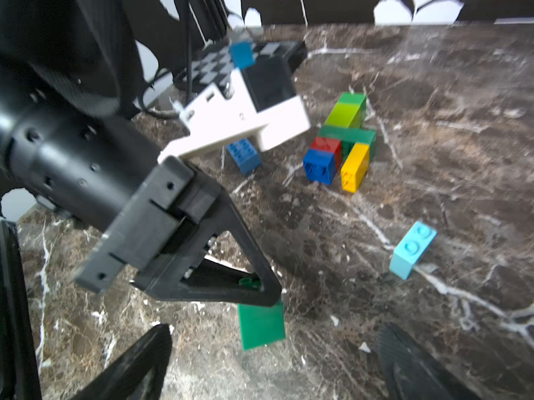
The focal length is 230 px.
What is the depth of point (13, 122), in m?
0.098
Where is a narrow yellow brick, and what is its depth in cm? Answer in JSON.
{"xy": [354, 167], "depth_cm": 23.3}
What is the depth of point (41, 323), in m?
0.303
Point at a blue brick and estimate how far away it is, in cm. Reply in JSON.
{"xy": [410, 249], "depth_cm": 16.9}
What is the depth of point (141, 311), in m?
0.264
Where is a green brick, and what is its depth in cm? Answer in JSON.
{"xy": [261, 320], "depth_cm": 16.0}
